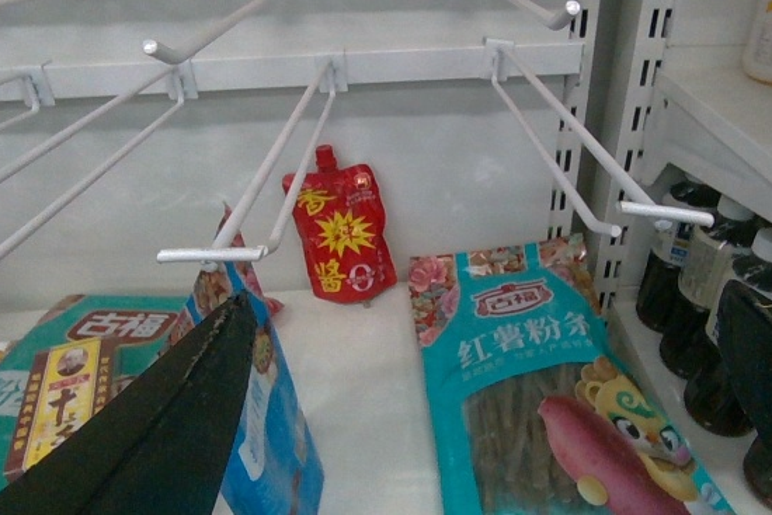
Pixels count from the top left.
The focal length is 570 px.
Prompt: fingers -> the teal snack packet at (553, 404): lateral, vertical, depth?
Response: 0.089 m right, 0.292 m down, 0.217 m forward.

